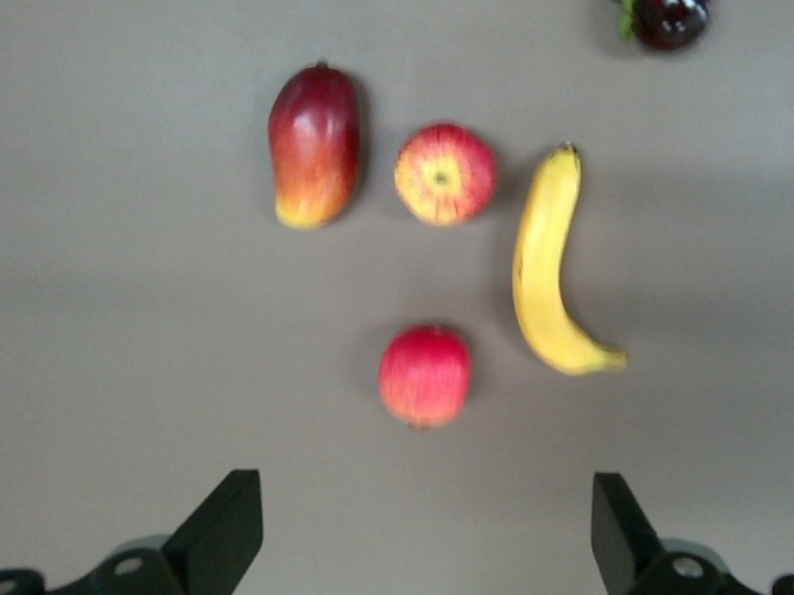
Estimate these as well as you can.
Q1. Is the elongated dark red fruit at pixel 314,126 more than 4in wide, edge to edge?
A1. nope

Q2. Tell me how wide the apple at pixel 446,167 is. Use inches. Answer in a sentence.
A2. The apple at pixel 446,167 has a width of 2.8in.

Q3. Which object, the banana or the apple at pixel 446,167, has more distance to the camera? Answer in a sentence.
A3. Of the pair the banana and the apple at pixel 446,167, the one farther out is the banana.

